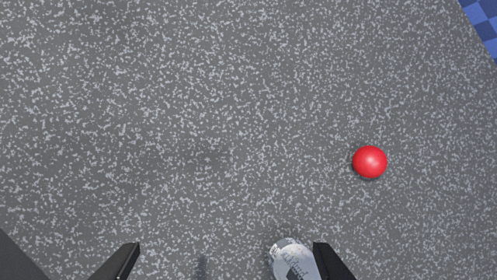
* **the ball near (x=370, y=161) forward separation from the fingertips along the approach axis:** 20 centimetres
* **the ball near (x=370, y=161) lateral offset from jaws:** right: 17 centimetres
